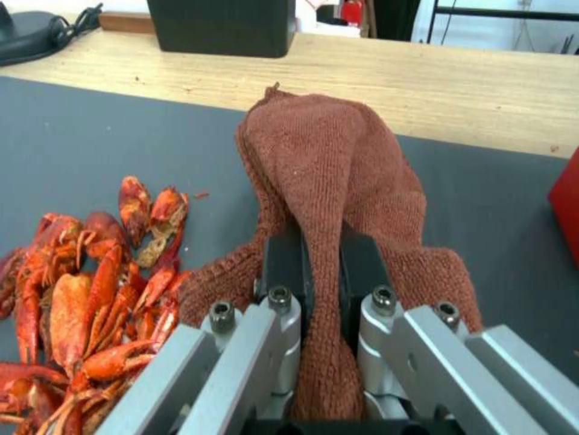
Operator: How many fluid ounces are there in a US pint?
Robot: There are 16 fluid ounces in a US pint.
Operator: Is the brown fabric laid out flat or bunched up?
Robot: Bunched up
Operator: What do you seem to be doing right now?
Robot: Picking up or moving a cloth
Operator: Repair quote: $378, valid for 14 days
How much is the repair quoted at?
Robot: The repair is quoted at $378.
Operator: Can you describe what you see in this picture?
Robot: A gripper is holding a brown cloth above a dark grey mat on a wooden table, with a pile of red crayfish or similar shellfish on the left.
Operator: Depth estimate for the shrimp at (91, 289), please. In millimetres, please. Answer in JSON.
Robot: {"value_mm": 191}
